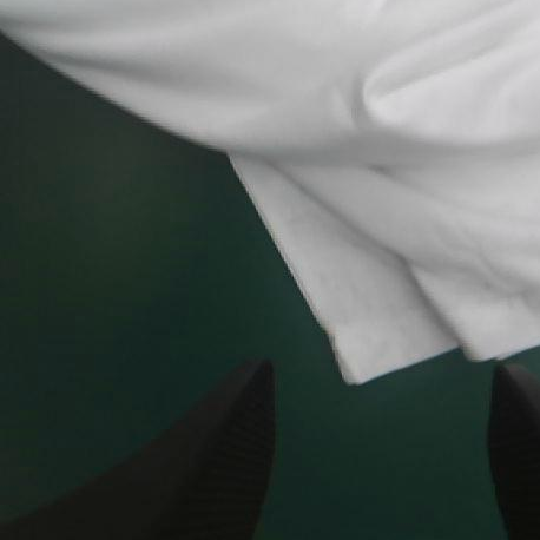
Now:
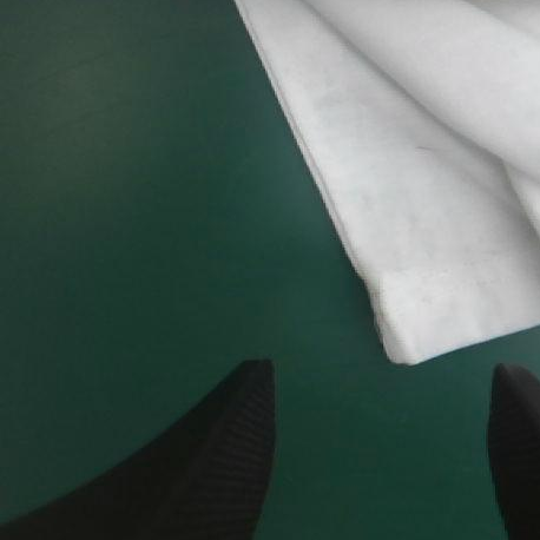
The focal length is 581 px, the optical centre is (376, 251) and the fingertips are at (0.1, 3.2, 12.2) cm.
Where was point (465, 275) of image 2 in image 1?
[391, 323]
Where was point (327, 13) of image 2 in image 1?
[288, 173]
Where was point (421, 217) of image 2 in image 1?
[359, 287]
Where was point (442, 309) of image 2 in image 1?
[377, 345]
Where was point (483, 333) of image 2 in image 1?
[406, 360]
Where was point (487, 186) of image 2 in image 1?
[398, 268]
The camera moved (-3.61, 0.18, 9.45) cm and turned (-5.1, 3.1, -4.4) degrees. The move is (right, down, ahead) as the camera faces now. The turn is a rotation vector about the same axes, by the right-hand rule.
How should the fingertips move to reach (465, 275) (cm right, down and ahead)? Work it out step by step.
Same point in image 1: (391, 323)
Lens distortion: small
Corrected for the turn = (391, 323) rotated by (5.1, -3.1, 4.4) degrees = (356, 271)
Parallax in x = 356 - 465 = -109 px
Pixels from centre = 356 - 376 = -20 px
Depth = (focal length * move right - pixels from centre * move ahead) / parallax = (581 * (-3.61) - (-20) * 9.45) / (-109) = (-2097.41 - (-189)) / (-109) = -1908.41 / (-109) = 17.5 cm
Right of the camera = (x - centre x) * depth / focal length = (465 - 376) * 17.5 / 581 = 2.7 cm
Down from the camera = (y - centre y) * depth / focal length = (275 - 251) * 17.5 / 581 = 0.7 cm
From the fingertips = (right, down, depth) - fingertips = (2.7, 0.7, 17.5) - (0.1, 3.2, 12.2) = (2.6, -2.5, 5.3) cm
Would closing now pinch that exact spot? no
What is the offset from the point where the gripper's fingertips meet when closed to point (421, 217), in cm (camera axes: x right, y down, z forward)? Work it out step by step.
Same point in image 1: (359, 287)
Lens distortion: small
Corrected for the turn = (359, 287) rotated by (5.1, -3.1, 4.4) degrees = (327, 233)
Parallax in x = 327 - 421 = -94 px
Pixels from centre = 327 - 376 = -49 px
Depth = (focal length * move right - pixels from centre * move ahead) / parallax = (581 * (-3.61) - (-49) * 9.45) / (-94) = (-2097.41 - (-463.05)) / (-94) = -1634.36 / (-94) = 17.4 cm
Right of the camera = (x - centre x) * depth / focal length = (421 - 376) * 17.4 / 581 = 1.3 cm
Down from the camera = (y - centre y) * depth / focal length = (217 - 251) * 17.4 / 581 = -1.0 cm
From the fingertips = (right, down, depth) - fingertips = (1.3, -1.0, 17.4) - (0.1, 3.2, 12.2) = (1.2, -4.2, 5.2) cm
Would closing now pinch that exact spot? no
